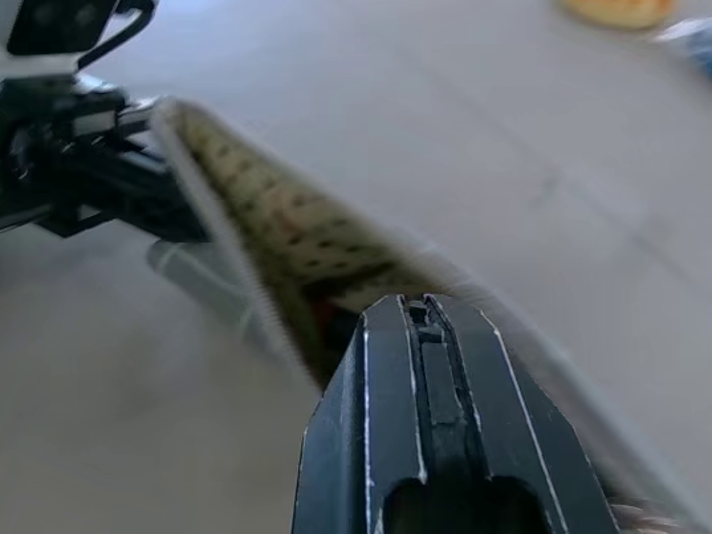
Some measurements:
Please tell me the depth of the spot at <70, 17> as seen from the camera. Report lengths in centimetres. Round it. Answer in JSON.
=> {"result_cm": 20}
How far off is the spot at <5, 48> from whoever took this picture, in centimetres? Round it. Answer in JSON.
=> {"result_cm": 19}
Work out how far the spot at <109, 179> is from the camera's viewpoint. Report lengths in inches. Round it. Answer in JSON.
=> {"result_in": 8}
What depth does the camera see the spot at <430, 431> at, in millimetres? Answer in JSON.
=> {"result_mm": 61}
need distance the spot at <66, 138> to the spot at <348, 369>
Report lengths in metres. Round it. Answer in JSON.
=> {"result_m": 0.18}
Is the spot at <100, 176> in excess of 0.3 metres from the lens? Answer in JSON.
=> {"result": false}
